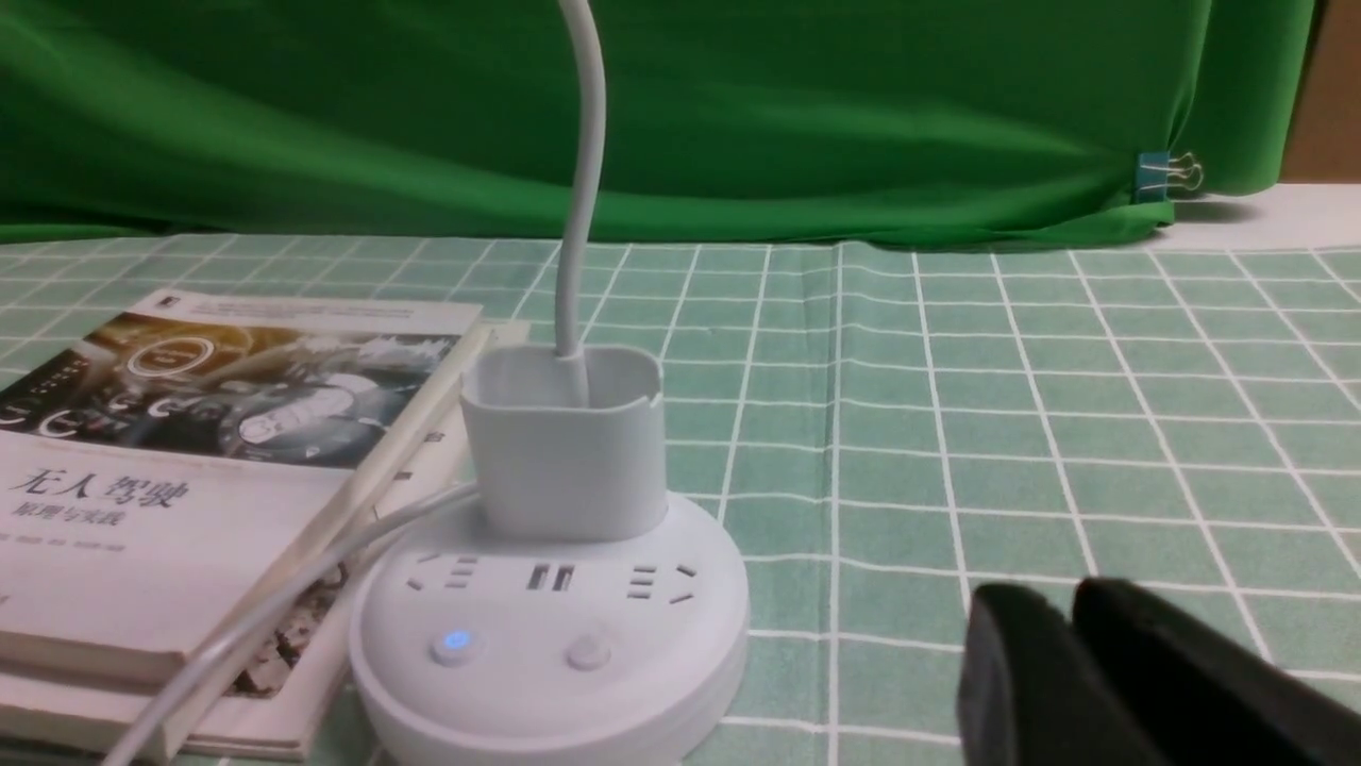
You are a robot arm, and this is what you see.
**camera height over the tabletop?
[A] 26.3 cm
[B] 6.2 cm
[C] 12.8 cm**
A

